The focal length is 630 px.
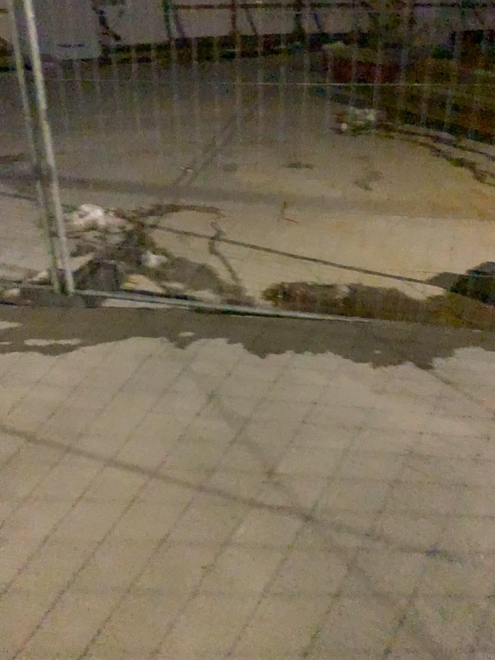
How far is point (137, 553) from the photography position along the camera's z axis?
188 cm

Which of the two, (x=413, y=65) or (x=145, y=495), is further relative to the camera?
(x=413, y=65)

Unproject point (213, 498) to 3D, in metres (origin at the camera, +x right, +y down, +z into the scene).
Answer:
(-0.11, 0.56, 2.09)

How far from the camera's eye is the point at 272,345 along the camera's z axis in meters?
3.07

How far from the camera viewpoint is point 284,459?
88.9 inches

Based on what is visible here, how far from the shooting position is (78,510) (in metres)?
2.08

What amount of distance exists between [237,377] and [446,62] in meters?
1.64

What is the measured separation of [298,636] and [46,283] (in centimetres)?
305

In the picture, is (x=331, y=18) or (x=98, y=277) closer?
(x=331, y=18)

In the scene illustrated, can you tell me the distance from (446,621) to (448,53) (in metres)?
2.23

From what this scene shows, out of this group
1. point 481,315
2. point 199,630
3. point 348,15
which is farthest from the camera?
point 481,315

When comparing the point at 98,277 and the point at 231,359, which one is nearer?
the point at 231,359

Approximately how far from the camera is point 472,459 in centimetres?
221

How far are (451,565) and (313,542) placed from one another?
40 centimetres

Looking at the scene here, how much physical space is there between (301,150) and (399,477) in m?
1.70

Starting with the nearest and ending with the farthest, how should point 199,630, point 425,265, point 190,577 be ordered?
point 199,630, point 190,577, point 425,265

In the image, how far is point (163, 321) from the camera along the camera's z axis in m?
3.41

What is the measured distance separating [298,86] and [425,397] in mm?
1526

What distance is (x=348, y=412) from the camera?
251 centimetres

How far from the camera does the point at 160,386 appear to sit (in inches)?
109

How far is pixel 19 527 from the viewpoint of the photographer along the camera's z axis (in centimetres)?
203

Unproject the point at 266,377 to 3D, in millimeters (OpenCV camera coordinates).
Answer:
(85, 211, 2781)

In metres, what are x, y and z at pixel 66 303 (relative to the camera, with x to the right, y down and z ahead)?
(-1.08, -0.16, 3.74)
